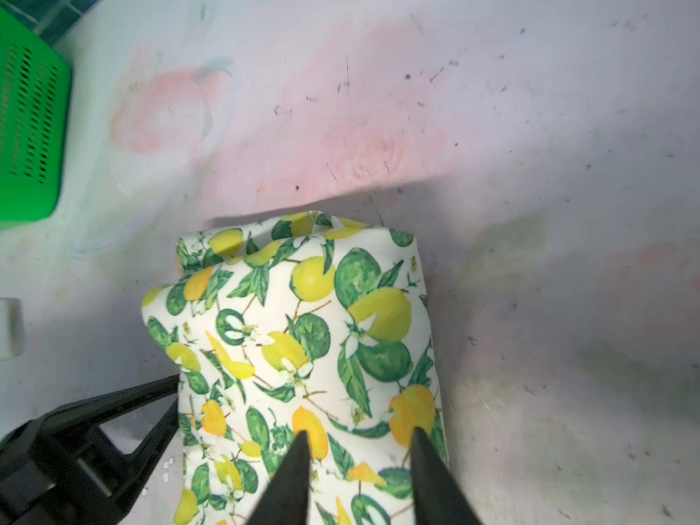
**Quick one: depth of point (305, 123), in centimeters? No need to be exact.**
I'd estimate 22 centimeters.

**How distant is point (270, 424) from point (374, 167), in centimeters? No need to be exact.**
Somewhere around 15 centimeters.

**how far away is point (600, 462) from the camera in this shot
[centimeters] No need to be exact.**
About 12 centimeters from the camera.

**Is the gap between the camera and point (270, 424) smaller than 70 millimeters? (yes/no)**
No

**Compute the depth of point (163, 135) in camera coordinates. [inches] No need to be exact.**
About 12 inches from the camera.

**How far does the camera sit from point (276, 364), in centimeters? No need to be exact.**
15 centimeters.

